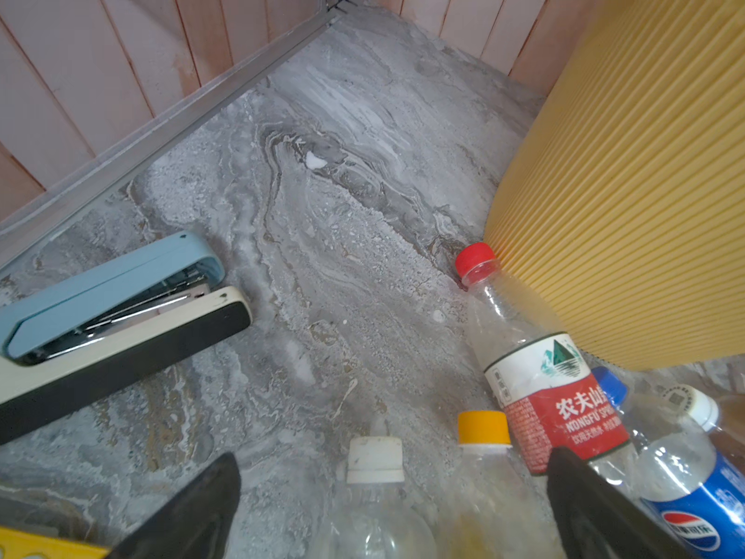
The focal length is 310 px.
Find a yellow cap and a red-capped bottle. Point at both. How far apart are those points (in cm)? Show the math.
Yellow cap: at (481, 427), depth ≈ 18.3 cm
Red-capped bottle: at (549, 394), depth ≈ 18.5 cm
Gap in the image plane ≈ 4.4 cm
Depth gap = 18.5 - 18.3 = 0.2 cm
Straight-line distance = √(gap in the image plane² + depth gap²) = √(4.4² + 0.2²) = 4.4 cm
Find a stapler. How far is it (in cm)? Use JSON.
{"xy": [65, 346], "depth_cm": 16.9}
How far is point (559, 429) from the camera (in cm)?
18.0
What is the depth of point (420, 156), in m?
0.336
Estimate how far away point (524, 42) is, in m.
0.439
